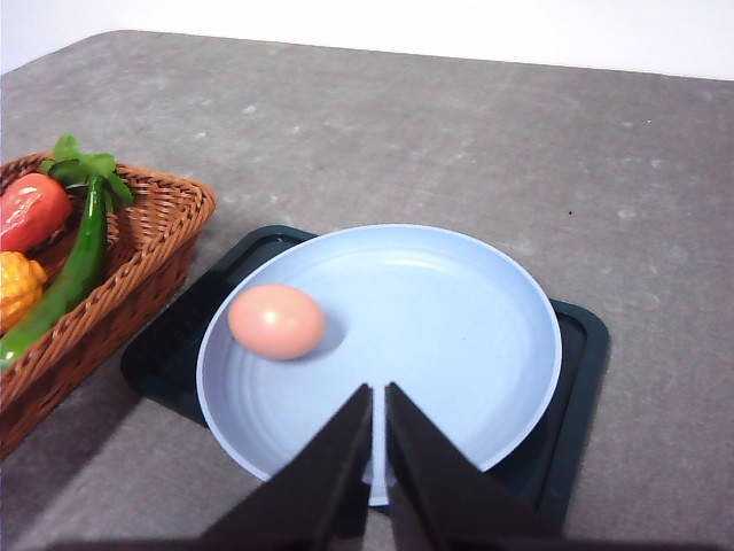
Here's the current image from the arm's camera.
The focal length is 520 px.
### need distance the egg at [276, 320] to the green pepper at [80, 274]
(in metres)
0.157

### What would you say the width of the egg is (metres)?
0.055

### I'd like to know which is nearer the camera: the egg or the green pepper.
egg

